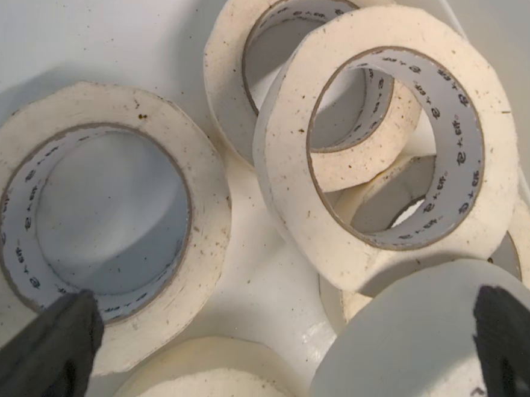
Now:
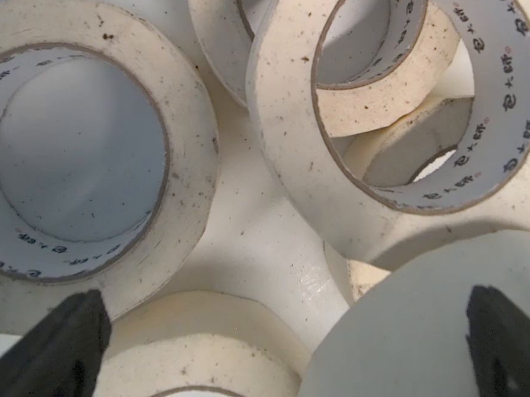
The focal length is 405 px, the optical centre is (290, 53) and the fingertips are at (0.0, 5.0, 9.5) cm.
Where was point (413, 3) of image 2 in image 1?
[383, 80]
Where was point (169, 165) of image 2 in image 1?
[191, 220]
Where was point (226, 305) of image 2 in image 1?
[237, 347]
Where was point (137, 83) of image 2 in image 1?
[165, 153]
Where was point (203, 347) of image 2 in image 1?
[220, 380]
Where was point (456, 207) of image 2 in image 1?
[423, 243]
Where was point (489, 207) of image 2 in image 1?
[448, 242]
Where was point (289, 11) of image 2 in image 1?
[288, 95]
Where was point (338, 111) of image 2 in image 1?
[327, 170]
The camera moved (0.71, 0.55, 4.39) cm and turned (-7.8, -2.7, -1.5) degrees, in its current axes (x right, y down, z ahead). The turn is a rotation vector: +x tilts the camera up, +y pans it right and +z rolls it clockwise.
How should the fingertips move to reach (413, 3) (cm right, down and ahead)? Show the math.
In image 1: (383, 80)
Lens distortion: small, but non-square pixels can throw off triangulation
Estimated depth ≈ 17.7 cm
Right of the camera ≈ 5.4 cm
Down from the camera ≈ -2.0 cm
From the fingertips = (right, down, depth) − fingertips = (5.4, -2.0, 17.7) − (0.0, 5.0, 9.5) = (5.4, -7.0, 8.2) cm
Would closing now pinch that exact spot? no
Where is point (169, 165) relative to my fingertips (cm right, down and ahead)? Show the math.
In image 1: (191, 220)
Lens distortion: small
With the camera's turn undone = (191, 220) rotated by (7.8, 2.7, 1.5) degrees = (212, 155)
Shift in x = 212 − 169 = 43 px
Pixels from centre = 212 − 290 = -78 px
Depth = (focal length × move right − pixels from centre × move ahead) / shift = (405 × 0.71 − (-78) × 4.39) / 43 = (287.55 − (-342.42)) / 43 = 629.97 / 43 = 14.7 cm
Right of the camera ≈ -4.4 cm
Down from the camera ≈ 3.8 cm
From the fingertips = (right, down, depth) − fingertips = (-4.4, 3.8, 14.7) − (0.0, 5.0, 9.5) = (-4.4, -1.2, 5.2) cm
Would closing now pinch that exact spot? no
